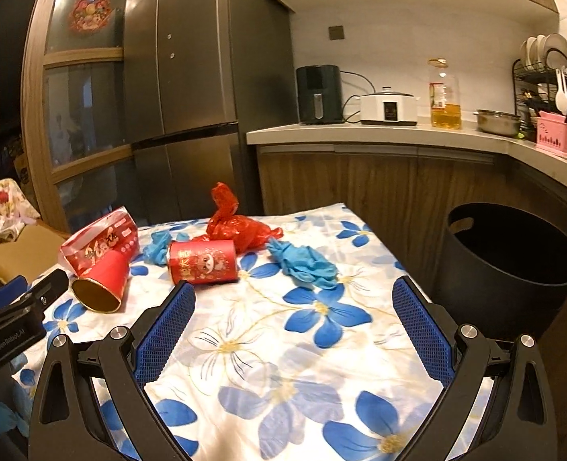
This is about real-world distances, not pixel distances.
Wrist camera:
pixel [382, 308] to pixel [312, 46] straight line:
55.4 inches
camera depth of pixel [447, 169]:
26.0 inches
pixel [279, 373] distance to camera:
7.5 inches
